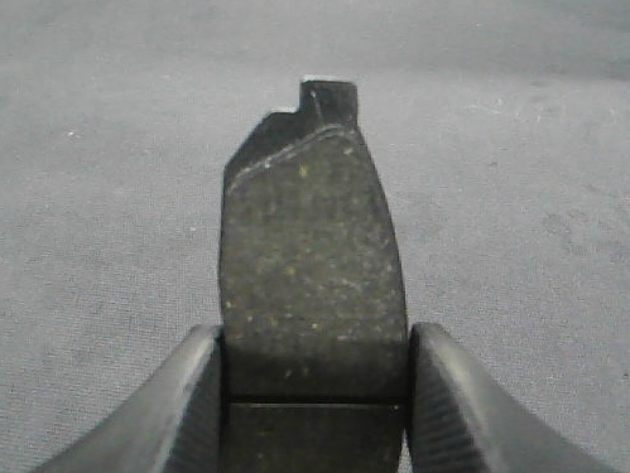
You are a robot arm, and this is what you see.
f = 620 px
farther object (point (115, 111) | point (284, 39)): point (284, 39)
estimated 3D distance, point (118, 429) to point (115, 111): 57 cm
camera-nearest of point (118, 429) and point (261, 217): point (118, 429)
